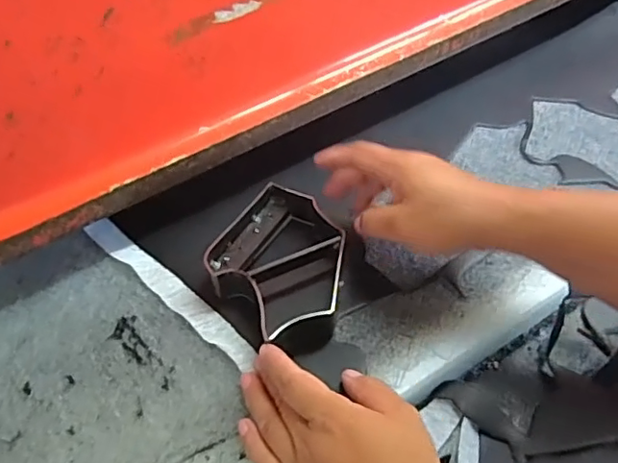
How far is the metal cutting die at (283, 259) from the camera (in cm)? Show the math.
Opposite edges: (225, 229), (331, 339)
Real span ≈ 12.2 cm
Span in pixels = √((331 - 225)² + (339 - 229)²) = 153 px
Focal length ≈ 560 px
Distance from the camera = focal length · real span / span in pixels = 560 · 12.2 / 153 = 44.7 cm
